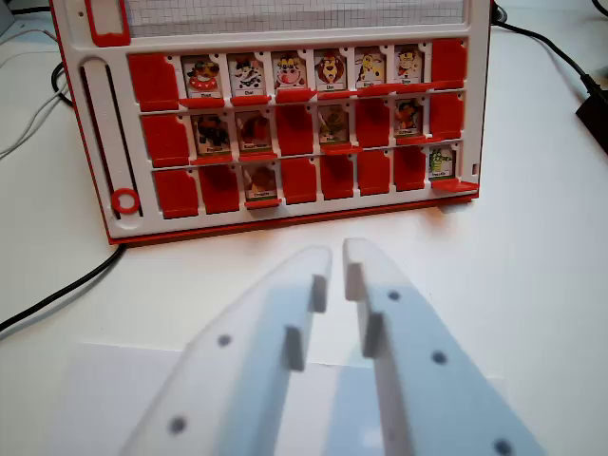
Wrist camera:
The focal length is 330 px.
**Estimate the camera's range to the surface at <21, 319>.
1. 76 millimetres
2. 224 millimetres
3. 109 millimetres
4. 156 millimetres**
2

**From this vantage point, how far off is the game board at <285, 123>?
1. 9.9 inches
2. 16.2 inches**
1

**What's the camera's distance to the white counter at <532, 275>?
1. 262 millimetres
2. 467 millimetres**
1

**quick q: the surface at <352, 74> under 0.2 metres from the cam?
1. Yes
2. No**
2

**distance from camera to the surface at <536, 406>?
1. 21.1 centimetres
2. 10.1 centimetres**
1

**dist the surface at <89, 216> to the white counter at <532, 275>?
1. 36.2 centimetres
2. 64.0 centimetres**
1

